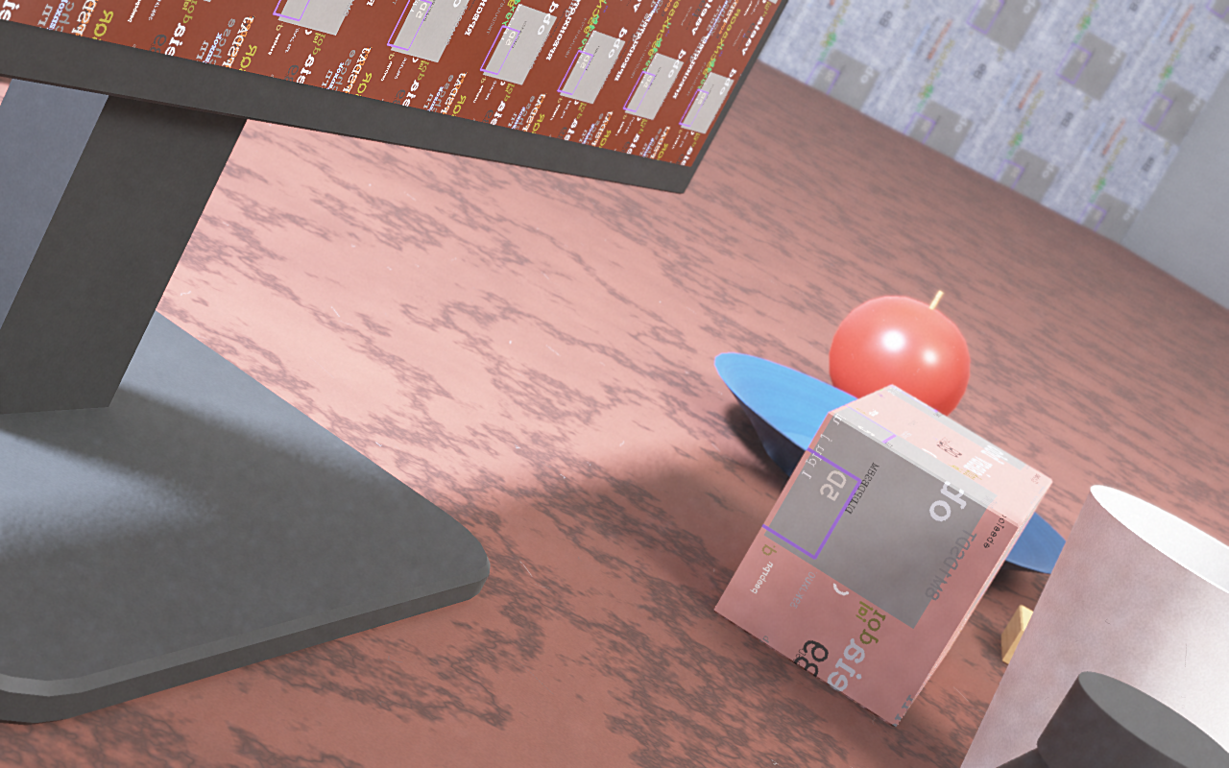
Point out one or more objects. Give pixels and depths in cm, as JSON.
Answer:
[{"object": "box", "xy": [881, 548], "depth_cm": 60.3}]

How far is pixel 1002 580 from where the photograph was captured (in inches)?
34.17

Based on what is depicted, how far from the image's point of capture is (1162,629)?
1.698 feet

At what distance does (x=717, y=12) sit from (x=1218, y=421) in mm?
1509

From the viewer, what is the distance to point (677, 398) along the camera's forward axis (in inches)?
34.37

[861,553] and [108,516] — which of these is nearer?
[108,516]

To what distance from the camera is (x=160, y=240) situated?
474 millimetres

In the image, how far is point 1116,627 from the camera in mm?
524

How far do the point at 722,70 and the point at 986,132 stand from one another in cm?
419.4

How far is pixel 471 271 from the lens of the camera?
901 mm

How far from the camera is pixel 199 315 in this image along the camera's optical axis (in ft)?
2.09

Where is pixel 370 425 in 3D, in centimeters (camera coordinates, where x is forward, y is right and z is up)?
(62.0, -7.8, -1.3)

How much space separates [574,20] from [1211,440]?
139.8 centimetres

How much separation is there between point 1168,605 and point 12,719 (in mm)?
303

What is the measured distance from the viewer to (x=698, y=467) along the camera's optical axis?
78.1 centimetres

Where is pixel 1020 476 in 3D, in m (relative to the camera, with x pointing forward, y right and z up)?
(0.668, 0.139, -0.032)

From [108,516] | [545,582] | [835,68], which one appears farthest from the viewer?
[835,68]
